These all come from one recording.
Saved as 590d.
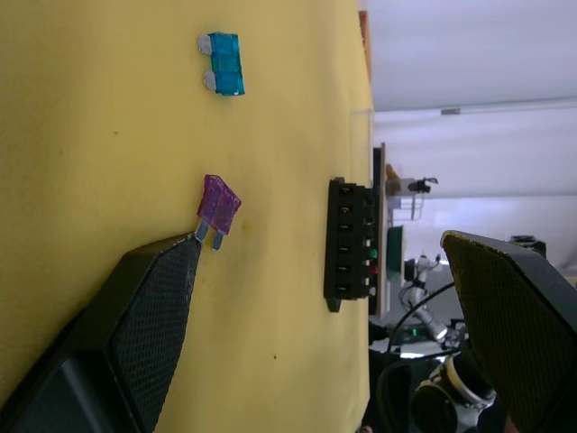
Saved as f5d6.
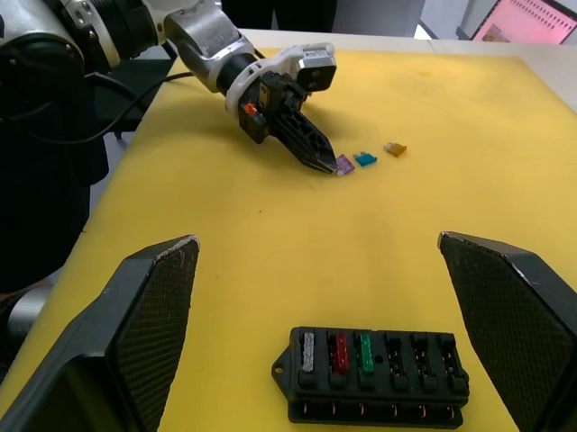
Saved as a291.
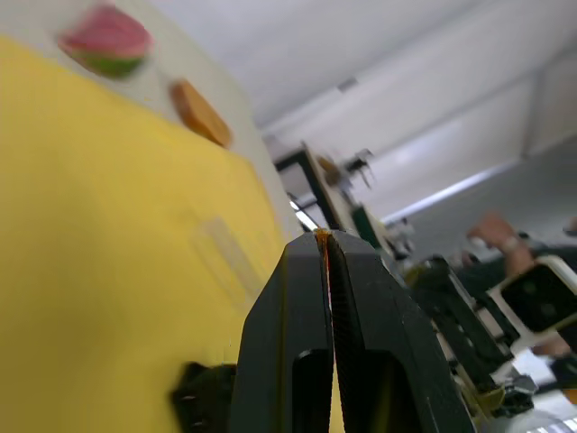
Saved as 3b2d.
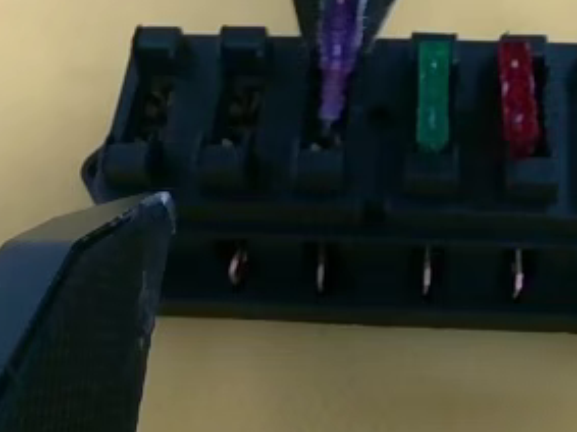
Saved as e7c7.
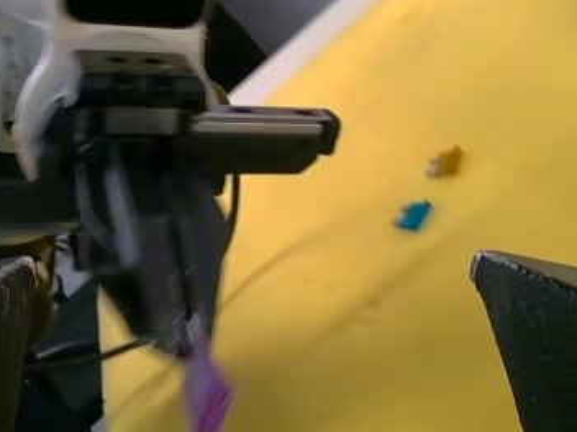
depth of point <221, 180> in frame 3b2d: 12.1 centimetres
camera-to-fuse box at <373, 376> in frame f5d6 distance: 17.7 centimetres
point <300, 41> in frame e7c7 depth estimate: 70.9 centimetres
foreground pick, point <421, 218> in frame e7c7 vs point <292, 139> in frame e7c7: point <292, 139> in frame e7c7
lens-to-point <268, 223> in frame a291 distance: 55.2 centimetres
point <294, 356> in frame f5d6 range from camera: 18.7 centimetres
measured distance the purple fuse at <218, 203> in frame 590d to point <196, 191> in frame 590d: 0.9 centimetres
